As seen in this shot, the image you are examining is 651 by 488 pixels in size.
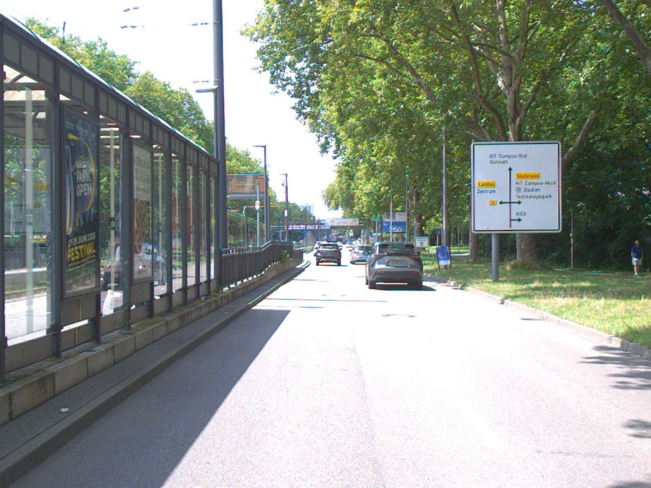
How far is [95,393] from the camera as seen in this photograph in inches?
303

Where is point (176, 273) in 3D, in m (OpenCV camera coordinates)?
(-2.46, 0.46, 13.89)

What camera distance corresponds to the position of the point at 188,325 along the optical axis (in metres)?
13.9

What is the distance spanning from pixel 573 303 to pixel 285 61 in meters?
25.3

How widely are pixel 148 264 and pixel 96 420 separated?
508cm

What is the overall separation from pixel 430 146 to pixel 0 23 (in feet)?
123

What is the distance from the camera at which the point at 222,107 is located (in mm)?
22690

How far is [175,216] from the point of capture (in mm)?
13735

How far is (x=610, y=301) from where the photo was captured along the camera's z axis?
18.5 metres

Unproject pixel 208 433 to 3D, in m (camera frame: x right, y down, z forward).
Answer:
(-0.94, 1.46, 6.81)

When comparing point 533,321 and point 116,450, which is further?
point 533,321

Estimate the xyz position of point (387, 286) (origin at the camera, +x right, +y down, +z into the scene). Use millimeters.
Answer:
(2264, 1465, 30712)

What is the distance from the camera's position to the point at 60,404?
723cm

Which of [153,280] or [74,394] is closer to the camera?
[74,394]

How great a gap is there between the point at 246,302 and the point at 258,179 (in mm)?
15527

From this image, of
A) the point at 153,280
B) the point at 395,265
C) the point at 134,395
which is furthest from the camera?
the point at 395,265

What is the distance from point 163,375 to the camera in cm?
957

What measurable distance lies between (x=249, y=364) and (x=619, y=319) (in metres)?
7.78

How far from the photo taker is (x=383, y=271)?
27875 mm

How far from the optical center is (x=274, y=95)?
40.4 meters

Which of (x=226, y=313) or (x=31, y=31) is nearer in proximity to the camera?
(x=31, y=31)

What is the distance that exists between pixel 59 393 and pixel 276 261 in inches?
1082

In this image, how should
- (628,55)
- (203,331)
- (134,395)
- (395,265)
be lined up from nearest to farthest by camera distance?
(134,395) → (203,331) → (628,55) → (395,265)
